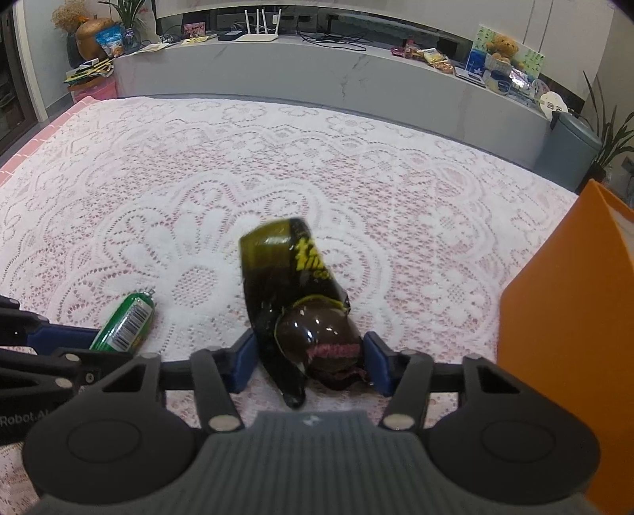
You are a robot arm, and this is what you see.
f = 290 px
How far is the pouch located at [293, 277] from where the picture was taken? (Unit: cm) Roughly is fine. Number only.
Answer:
13
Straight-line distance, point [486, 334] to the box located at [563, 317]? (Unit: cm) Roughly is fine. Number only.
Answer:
7
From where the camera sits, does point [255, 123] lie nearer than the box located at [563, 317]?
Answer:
No.
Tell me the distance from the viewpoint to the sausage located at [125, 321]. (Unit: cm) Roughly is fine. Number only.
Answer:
14
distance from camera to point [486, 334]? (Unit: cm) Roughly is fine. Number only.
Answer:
17
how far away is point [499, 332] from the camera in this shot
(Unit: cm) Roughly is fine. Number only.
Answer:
17
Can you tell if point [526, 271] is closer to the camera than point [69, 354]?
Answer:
No.
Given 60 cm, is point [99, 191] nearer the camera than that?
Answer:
Yes.
